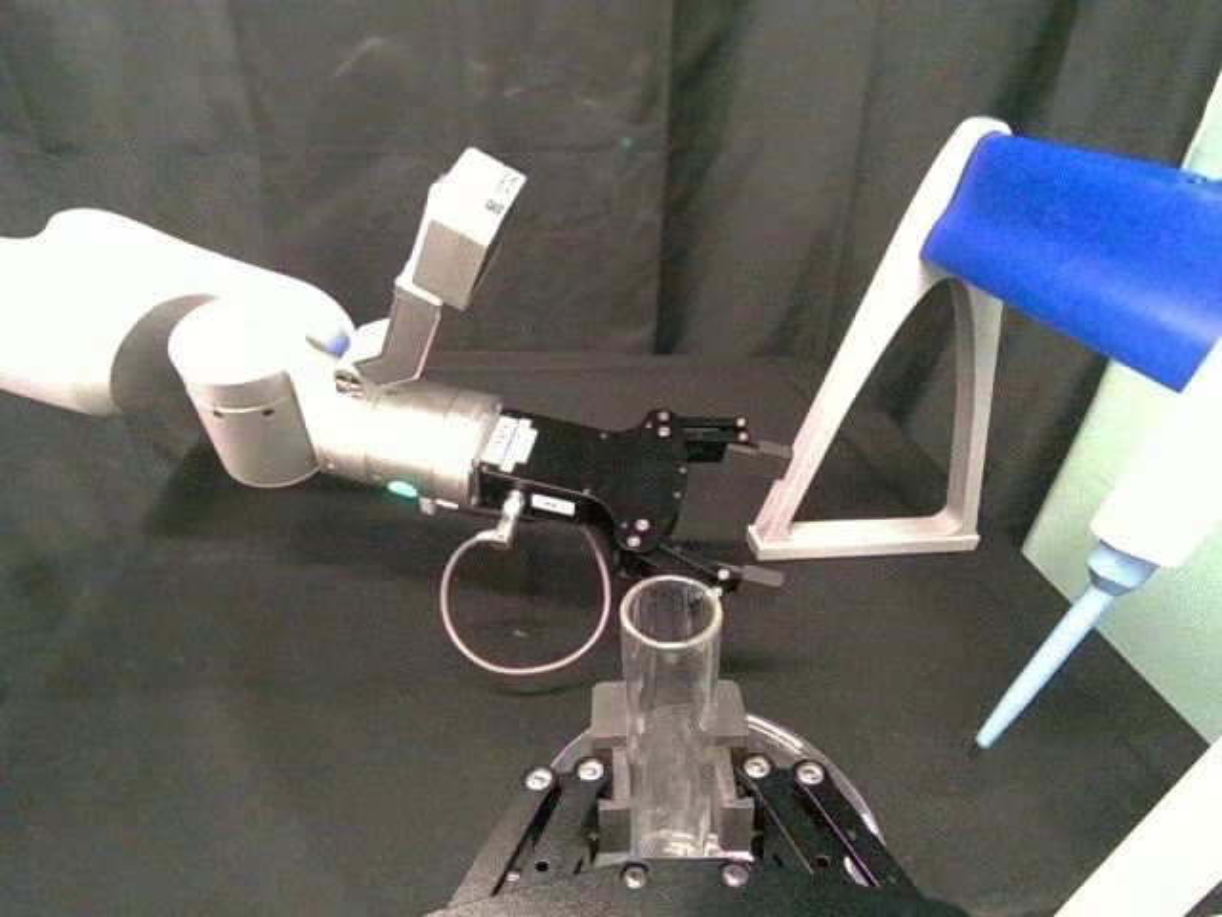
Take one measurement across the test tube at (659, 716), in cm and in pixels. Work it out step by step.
Real span ≈ 1.5 cm
Endpoints: (629, 716), (715, 716)
Span in pixels = 715 - 629 = 86 px
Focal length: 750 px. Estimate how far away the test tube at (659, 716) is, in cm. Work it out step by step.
Distance from the camera = focal length * real span / span in pixels = 750 * 1.5 / 86 = 13.1 cm
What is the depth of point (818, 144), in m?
0.736
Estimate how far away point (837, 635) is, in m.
0.461
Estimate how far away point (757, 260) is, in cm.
79.6
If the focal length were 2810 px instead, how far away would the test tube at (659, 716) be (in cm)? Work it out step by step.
Distance from the camera = focal length * real span / span in pixels = 2810 * 1.5 / 86 = 49.0 cm
